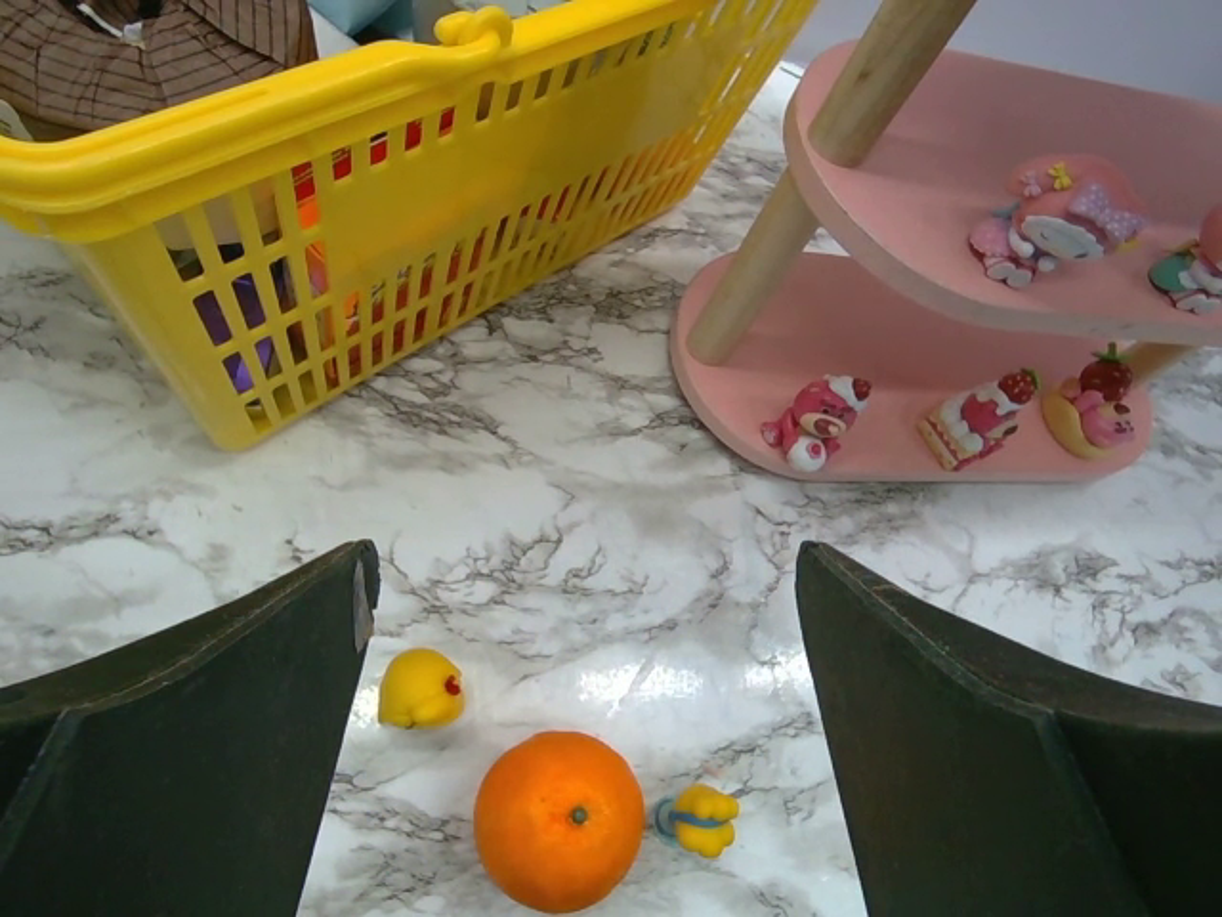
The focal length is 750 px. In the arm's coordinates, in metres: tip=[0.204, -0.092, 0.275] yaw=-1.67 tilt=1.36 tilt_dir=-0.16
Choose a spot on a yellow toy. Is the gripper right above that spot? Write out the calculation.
Yellow toy: pixel (422, 696)
Spot straight below the gripper: (463, 738)
Error right in the image ≈ -0.024 m
Error up in the image ≈ 0.011 m
Image right, in the arm's axes = (cos(yaw), sin(yaw)) = (cos(-1.67), sin(-1.67)) = (-0.099, -0.995)
Image up, in the arm's axes = (-sin(yaw), cos(yaw)) = (0.995, -0.099)
Move = error right × image right + error up × image up = -0.024 × (-0.099, -0.995) + 0.011 × (0.995, -0.099) = (0.013, 0.023) m
Goal = tip + move = (0.204, -0.092) + (0.013, 0.023) = (0.217, -0.069) m
Distance to move = √(0.013² + 0.023²) = 0.026 m
Lined up (within 0.02 m)? 0.026 ≥ 0.02, so no
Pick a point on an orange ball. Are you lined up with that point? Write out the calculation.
Orange ball: pixel (558, 803)
Spot straight below the gripper: (463, 738)
Error right in the image ≈ 0.035 m
Error up in the image ≈ -0.033 m
Image right, in the arm's axes = (cos(yaw), sin(yaw)) = (cos(-1.67), sin(-1.67)) = (-0.099, -0.995)
Image up, in the arm's axes = (-sin(yaw), cos(yaw)) = (0.995, -0.099)
Move = error right × image right + error up × image up = 0.035 × (-0.099, -0.995) + (-0.033) × (0.995, -0.099) = (-0.036, -0.032) m
Goal = tip + move = (0.204, -0.092) + (-0.036, -0.032) = (0.168, -0.124) m
Distance to move = √((-0.036)² + (-0.032)²) = 0.048 m
Lined up (within 0.02 m)? 0.048 ≥ 0.02, so no
